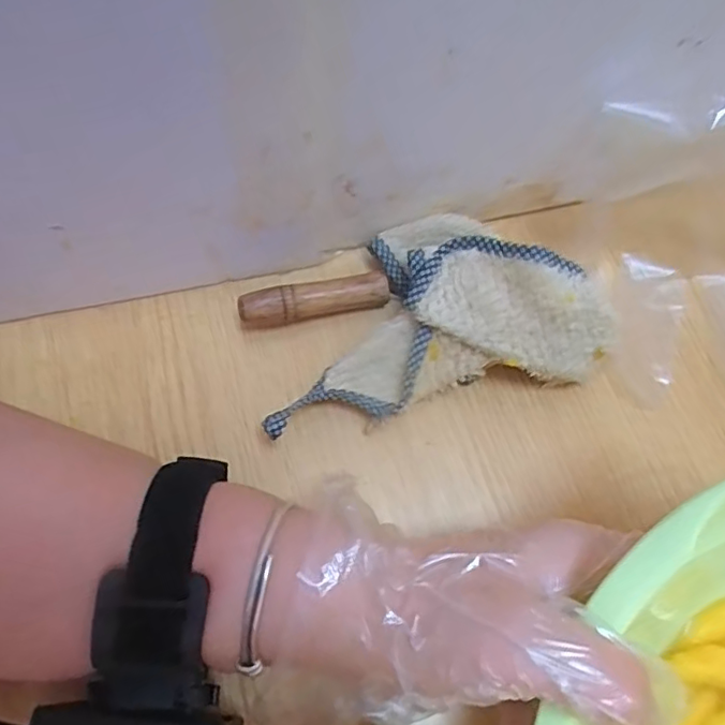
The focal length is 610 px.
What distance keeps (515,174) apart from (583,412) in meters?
0.125

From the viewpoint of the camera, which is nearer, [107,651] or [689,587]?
[107,651]

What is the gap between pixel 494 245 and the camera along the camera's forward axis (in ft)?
0.925

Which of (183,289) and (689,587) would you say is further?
(183,289)

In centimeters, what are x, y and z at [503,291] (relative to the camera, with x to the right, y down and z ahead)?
(6.4, -3.3, 27.8)

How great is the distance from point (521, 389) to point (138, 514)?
0.614 ft

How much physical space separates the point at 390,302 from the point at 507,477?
105mm

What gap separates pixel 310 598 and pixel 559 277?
0.569 ft

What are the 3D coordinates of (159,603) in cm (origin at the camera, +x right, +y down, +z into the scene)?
(-6.7, 7.9, 20.0)

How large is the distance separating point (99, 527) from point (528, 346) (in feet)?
0.622

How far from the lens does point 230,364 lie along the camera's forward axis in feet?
1.000

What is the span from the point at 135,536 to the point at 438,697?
4.43 inches

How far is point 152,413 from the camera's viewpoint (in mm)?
295

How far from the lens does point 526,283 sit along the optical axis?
27.3cm

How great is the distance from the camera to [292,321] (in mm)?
312

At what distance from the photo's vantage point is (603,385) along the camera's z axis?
0.309m

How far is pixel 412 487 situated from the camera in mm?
284

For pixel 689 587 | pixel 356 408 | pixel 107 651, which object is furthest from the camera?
pixel 356 408

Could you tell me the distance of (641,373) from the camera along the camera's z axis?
31.3 cm

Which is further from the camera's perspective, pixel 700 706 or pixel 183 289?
pixel 183 289

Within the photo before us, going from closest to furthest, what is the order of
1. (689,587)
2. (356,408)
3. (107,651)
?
(107,651) < (689,587) < (356,408)

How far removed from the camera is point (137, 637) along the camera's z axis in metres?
0.201

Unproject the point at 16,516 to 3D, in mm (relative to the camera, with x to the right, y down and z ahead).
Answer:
(-115, 51, 202)
